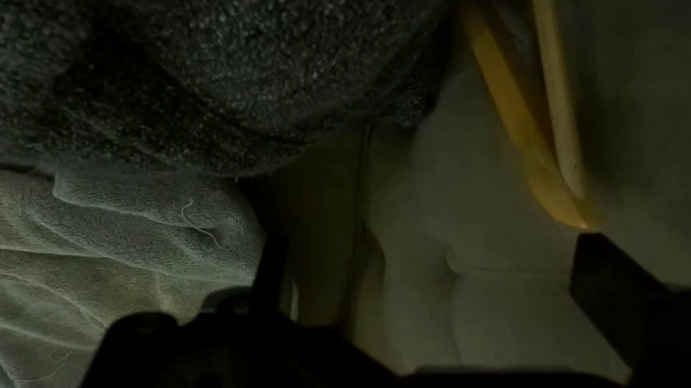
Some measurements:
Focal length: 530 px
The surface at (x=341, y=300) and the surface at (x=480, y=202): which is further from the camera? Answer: the surface at (x=341, y=300)
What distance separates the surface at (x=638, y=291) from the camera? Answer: 12.8 cm
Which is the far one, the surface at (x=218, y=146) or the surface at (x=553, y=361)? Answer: the surface at (x=553, y=361)
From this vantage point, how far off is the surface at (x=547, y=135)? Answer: 21.8 cm
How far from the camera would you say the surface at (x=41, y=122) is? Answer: 19.2 cm
